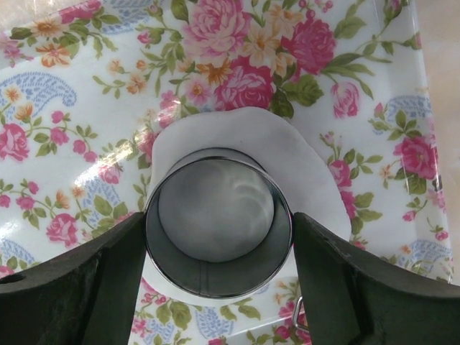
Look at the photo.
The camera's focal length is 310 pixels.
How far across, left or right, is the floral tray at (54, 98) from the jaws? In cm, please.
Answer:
left: 8.5
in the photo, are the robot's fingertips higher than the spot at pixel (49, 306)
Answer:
yes
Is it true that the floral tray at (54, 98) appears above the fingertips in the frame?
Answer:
yes
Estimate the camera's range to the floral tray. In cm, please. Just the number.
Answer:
15.8
